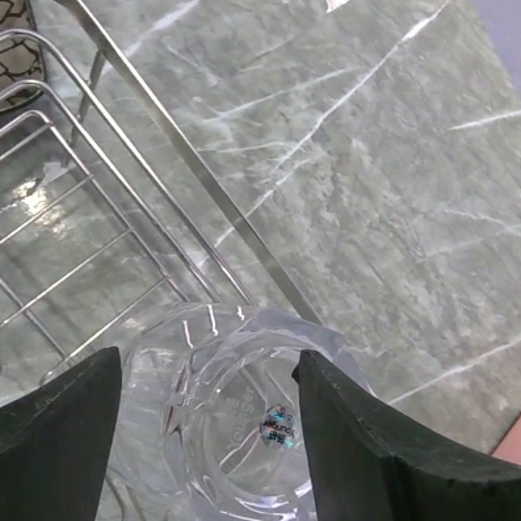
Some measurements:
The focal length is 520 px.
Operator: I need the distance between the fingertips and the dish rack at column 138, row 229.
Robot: From the fingertips, the distance to the dish rack at column 138, row 229 comes to 14.7 centimetres.
